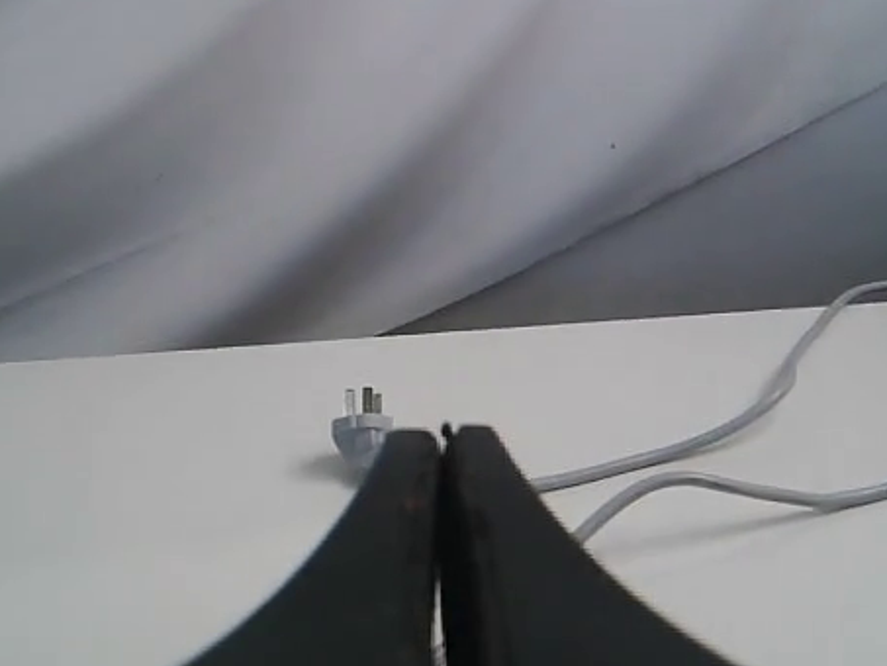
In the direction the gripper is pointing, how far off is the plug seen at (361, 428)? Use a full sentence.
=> The forward offset of the plug seen at (361, 428) from the gripper's fingertips along the gripper's pointing direction is 14.5in.
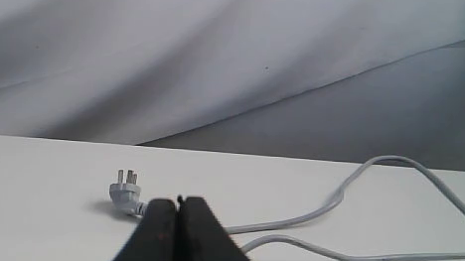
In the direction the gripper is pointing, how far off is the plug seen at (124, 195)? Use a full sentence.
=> The forward offset of the plug seen at (124, 195) from the gripper's fingertips along the gripper's pointing direction is 14.5in.
